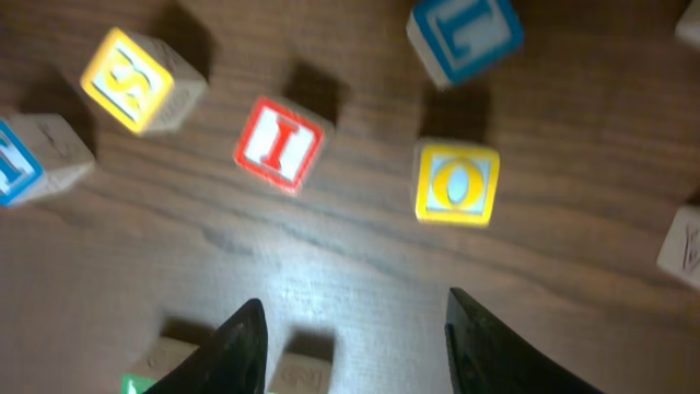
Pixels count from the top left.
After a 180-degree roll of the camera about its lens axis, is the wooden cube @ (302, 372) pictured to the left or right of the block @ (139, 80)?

Left.

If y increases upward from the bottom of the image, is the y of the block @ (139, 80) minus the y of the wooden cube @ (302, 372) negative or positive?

Positive.

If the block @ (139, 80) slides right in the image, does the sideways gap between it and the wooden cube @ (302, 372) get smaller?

Yes.

